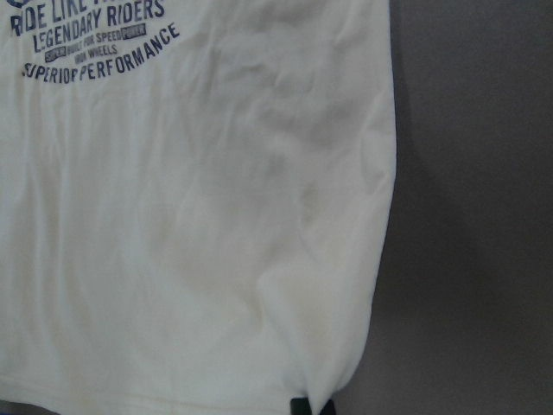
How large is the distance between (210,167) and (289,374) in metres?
0.123

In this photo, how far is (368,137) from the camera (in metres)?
0.209

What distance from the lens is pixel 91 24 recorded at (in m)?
0.263

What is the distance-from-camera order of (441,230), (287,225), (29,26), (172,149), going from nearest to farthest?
(441,230) < (287,225) < (172,149) < (29,26)

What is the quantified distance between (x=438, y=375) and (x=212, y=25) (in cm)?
23.1

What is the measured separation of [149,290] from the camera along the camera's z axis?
0.824 feet

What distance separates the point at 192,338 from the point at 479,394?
159 mm

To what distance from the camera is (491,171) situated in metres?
0.195

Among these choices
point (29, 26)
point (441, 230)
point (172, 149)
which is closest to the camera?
point (441, 230)

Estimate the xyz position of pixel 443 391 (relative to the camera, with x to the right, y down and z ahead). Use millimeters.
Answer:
(85, 95, 205)

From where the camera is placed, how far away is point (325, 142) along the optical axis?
216 mm

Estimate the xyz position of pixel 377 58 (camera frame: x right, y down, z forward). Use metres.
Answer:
(0.052, -0.077, 0.207)

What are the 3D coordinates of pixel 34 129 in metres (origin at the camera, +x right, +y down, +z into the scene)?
(-0.171, -0.054, 0.282)

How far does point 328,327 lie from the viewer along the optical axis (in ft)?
0.633

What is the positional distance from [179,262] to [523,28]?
0.722 feet

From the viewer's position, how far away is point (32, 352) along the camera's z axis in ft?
0.923

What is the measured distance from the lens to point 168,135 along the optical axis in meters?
0.247

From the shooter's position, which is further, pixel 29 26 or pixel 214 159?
pixel 29 26

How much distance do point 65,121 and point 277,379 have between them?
217 mm

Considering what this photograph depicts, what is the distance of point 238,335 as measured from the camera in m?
0.231

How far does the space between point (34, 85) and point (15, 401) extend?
0.228 metres

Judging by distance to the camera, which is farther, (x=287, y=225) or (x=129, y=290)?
(x=129, y=290)
